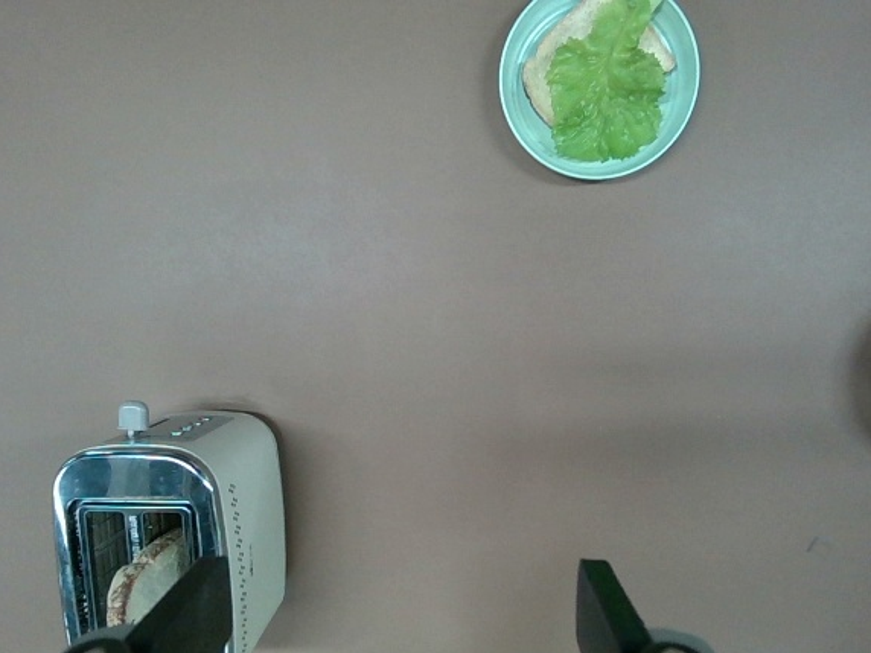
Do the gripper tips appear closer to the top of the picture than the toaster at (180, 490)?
No.
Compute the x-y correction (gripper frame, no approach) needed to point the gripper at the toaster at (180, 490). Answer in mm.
Left: 212 mm; down: 68 mm.
